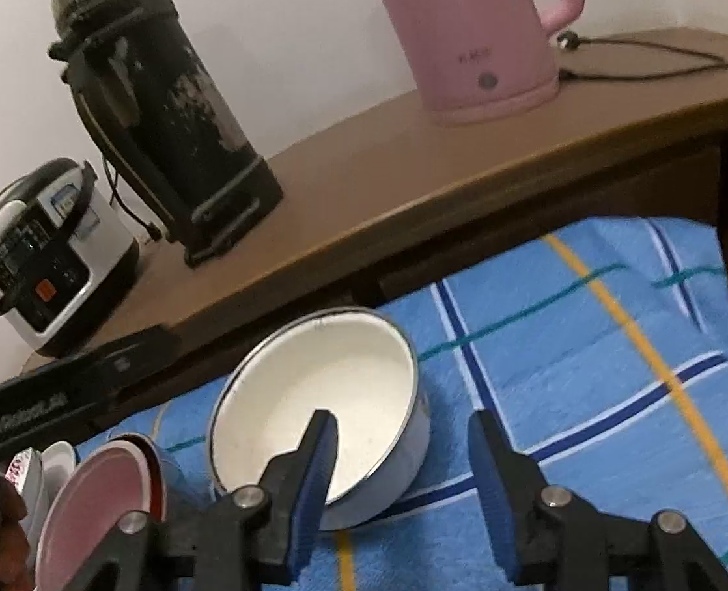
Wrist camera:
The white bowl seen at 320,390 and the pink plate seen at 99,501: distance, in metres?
Approximately 0.164 metres.

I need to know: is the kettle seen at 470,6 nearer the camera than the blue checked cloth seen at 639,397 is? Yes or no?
no

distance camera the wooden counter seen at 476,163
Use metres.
That's 0.259 metres.

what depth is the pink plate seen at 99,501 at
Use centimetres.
Estimated at 18.2 centimetres.

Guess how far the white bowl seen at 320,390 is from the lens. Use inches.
About 7.9 inches from the camera.

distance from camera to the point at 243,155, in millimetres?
It's 346 millimetres away.

